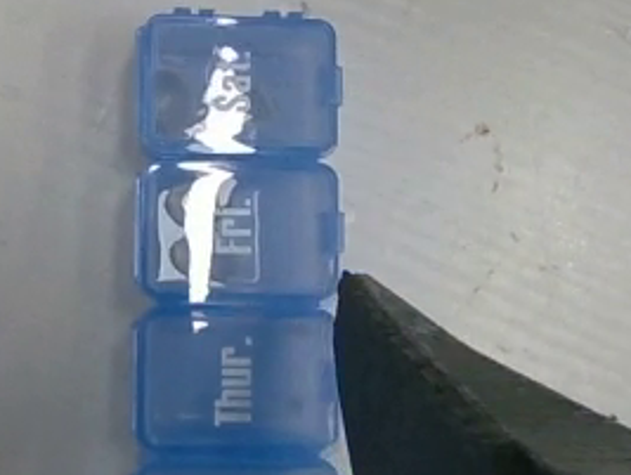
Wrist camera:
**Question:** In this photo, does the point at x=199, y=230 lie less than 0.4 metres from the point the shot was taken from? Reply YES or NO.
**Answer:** YES

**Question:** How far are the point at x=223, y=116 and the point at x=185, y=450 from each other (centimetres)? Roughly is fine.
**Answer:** approx 6 centimetres

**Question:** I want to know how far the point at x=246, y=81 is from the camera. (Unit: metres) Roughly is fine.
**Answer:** About 0.18 metres.

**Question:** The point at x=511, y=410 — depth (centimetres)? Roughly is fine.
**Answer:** The camera is 9 centimetres from the point at x=511, y=410.

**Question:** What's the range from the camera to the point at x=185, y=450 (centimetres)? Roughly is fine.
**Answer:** Around 18 centimetres.

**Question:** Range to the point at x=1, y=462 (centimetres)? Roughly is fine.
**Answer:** Looks like 19 centimetres.

